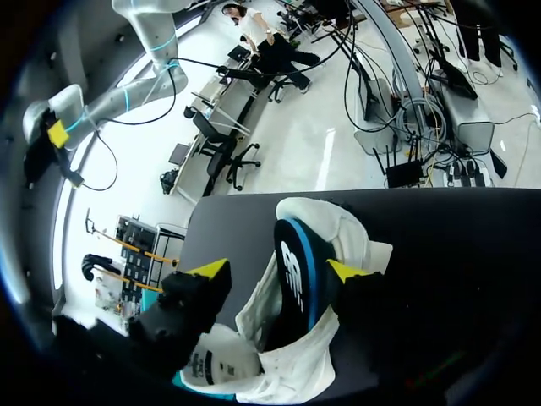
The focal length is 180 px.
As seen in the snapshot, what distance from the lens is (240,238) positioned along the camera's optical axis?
0.376 meters

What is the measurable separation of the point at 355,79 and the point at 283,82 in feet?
4.208

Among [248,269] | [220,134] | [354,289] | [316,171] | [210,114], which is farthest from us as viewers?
[210,114]

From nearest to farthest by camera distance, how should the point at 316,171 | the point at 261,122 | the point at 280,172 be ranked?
the point at 316,171
the point at 280,172
the point at 261,122

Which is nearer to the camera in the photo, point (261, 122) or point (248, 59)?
point (261, 122)

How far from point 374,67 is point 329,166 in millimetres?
1291

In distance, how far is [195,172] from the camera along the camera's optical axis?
281.0cm

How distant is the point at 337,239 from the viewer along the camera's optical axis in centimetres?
11.4

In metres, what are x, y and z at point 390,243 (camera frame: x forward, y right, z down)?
(0.157, 0.123, 0.047)

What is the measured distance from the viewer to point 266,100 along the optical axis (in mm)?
2957

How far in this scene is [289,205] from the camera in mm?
133

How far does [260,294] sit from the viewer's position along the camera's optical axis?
15.0 centimetres

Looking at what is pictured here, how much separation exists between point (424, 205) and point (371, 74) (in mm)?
1869

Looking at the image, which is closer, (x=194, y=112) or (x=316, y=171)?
(x=316, y=171)

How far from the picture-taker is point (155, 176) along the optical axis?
2443mm

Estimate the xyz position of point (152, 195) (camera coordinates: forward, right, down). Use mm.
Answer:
(2423, -1993, -51)

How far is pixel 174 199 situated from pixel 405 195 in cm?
309.5

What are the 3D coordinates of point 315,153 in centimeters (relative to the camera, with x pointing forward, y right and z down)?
(146.2, 35.2, -38.8)

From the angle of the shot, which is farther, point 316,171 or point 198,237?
point 316,171

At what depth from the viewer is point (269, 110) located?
264.7 centimetres

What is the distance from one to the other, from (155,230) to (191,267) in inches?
87.04

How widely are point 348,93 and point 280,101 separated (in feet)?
4.295

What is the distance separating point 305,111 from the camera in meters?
1.854
